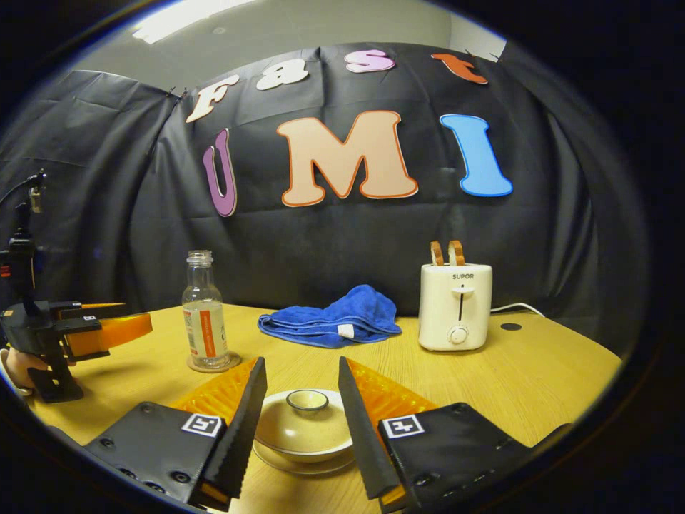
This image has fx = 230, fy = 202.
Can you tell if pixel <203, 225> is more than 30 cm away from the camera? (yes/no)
Yes
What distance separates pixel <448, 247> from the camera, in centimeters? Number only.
58.7
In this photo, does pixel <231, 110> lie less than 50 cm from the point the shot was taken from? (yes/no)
No
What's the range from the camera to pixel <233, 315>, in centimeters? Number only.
61.1
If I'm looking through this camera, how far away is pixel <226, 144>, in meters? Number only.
0.652
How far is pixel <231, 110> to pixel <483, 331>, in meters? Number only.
1.107
